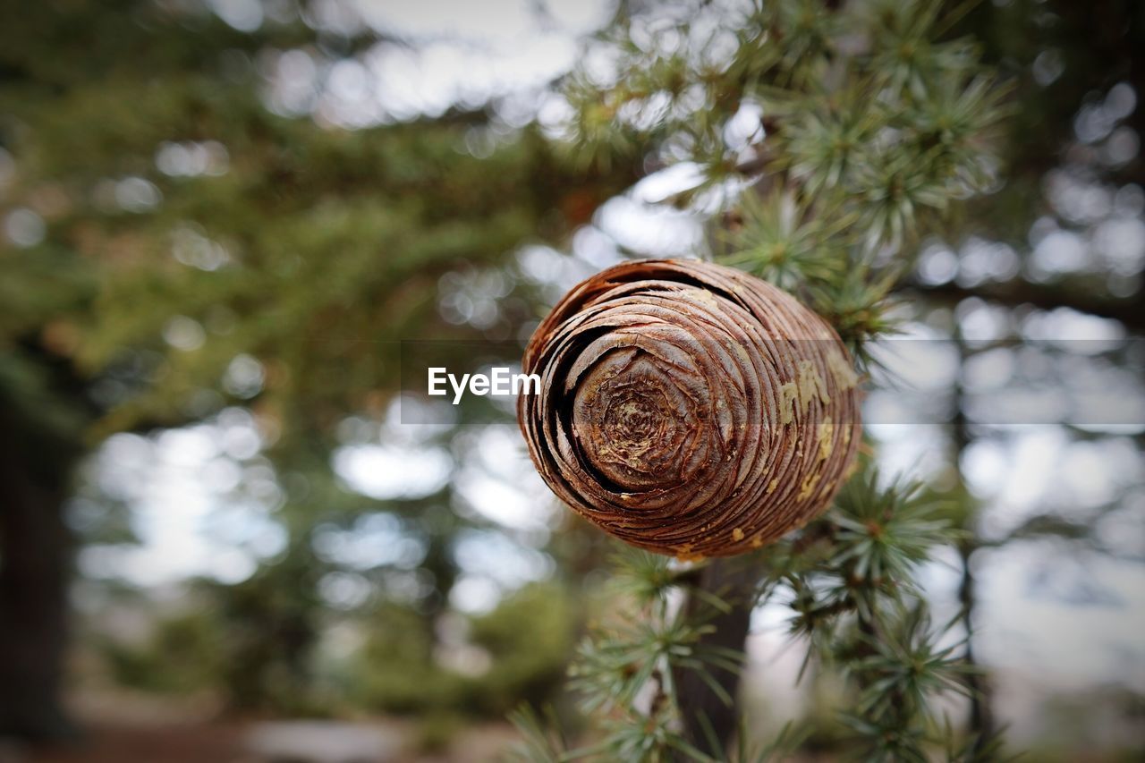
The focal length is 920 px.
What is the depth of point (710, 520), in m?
0.175
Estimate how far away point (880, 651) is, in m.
0.218
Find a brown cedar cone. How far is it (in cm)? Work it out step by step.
Pixel: (690, 407)
Edges: (522, 363), (854, 450)
Span in the image = sqrt((854 - 522)^2 + (450 - 363)^2) = 343 px
True span ≈ 6.5 cm
Depth = focal length * true span / span in the image = 920 * 6.5 / 343 = 17.4 cm
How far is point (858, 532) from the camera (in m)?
0.212
